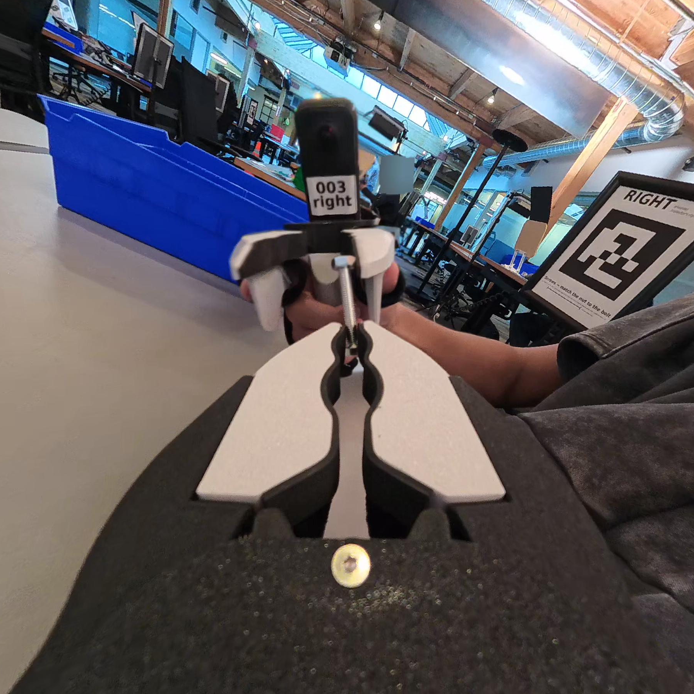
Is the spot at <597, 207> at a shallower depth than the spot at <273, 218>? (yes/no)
no
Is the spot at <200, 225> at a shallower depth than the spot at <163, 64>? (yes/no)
yes
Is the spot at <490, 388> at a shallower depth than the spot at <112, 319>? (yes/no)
no
